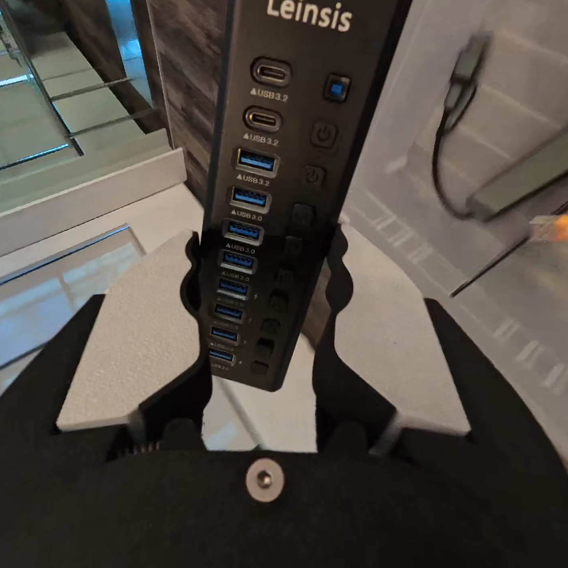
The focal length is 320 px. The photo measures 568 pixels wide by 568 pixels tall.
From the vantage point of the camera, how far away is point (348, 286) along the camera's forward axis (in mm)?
97

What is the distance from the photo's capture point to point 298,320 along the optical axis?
0.458 ft

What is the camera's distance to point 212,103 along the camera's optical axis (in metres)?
2.068

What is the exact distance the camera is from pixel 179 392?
0.069 metres

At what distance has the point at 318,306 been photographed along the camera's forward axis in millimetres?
2385

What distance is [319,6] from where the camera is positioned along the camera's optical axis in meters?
0.083

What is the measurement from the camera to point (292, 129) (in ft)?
0.330

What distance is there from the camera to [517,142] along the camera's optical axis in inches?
10.17

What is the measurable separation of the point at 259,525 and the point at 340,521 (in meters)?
0.011

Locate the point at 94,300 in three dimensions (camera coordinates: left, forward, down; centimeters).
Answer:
(5.2, 8.6, 0.4)

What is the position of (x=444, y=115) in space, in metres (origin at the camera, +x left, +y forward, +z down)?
(-0.142, 0.282, -0.152)

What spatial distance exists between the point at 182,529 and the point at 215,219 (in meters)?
0.094

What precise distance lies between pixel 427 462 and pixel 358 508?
0.017 meters

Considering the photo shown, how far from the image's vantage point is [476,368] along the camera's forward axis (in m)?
0.076

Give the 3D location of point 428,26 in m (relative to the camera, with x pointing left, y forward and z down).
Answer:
(-0.120, 0.257, -0.217)

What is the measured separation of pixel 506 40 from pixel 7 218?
3.251m
